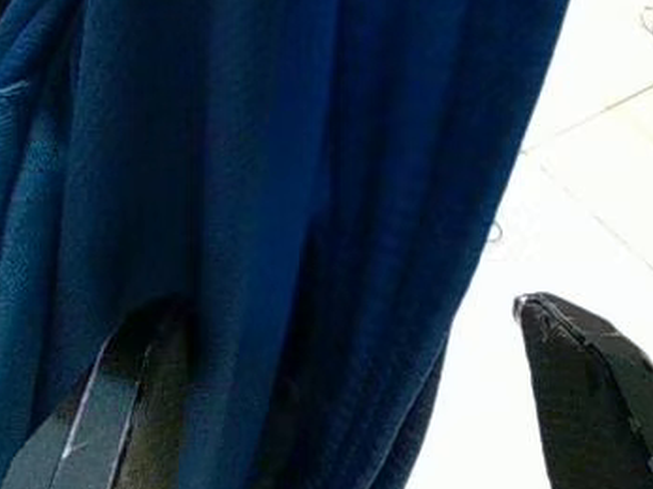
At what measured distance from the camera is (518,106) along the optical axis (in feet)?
0.279

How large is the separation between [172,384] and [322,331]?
0.085 feet

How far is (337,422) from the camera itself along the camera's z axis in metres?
0.113

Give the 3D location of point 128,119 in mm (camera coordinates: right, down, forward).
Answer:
(-25, -16, 95)

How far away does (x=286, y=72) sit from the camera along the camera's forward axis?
86mm

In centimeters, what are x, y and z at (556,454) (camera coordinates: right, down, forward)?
(2.9, 2.6, 10.1)

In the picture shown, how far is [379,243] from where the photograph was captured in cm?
9.8

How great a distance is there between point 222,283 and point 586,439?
0.158ft

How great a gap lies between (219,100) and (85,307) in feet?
0.127

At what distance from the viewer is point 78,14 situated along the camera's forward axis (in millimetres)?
99

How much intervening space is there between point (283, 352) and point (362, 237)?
0.080ft

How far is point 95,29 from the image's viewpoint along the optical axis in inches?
3.54

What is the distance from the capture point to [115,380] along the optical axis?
0.278 feet

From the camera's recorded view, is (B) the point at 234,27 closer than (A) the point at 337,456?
Yes

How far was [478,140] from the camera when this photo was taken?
8.8 centimetres

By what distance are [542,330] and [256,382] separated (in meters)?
0.039

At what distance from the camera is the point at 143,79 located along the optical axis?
0.304 ft

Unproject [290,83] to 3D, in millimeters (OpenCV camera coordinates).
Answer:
(-4, -19, 87)
